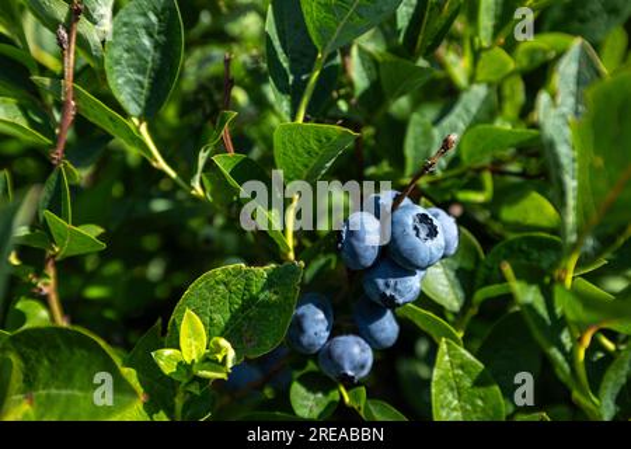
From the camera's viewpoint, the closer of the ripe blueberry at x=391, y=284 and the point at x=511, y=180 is the ripe blueberry at x=391, y=284.
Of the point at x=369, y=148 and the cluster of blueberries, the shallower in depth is the cluster of blueberries.
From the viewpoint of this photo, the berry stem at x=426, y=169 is 29 cm away.
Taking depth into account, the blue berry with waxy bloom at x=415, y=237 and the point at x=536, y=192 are 6 cm apart.
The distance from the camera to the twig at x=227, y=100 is 32 cm.
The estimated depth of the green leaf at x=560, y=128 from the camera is 27 cm.
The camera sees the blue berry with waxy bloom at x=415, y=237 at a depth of 31 cm.
